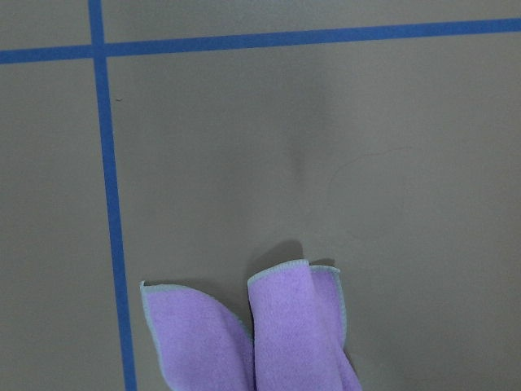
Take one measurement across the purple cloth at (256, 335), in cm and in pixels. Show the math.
True span ≈ 15.7 cm
Opposite edges: (157, 350), (346, 322)
Apparent span = √((346 - 157)² + (350 - 322)²) = 191 px
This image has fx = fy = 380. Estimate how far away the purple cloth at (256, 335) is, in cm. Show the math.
Depth = focal length × true span / apparent span = 380 × 15.7 / 191 = 31.2 cm
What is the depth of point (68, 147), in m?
0.298
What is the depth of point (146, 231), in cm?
30.6
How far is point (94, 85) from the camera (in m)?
0.292
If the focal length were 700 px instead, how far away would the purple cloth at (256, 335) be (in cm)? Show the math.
Depth = focal length × true span / apparent span = 700 × 15.7 / 191 = 57.5 cm
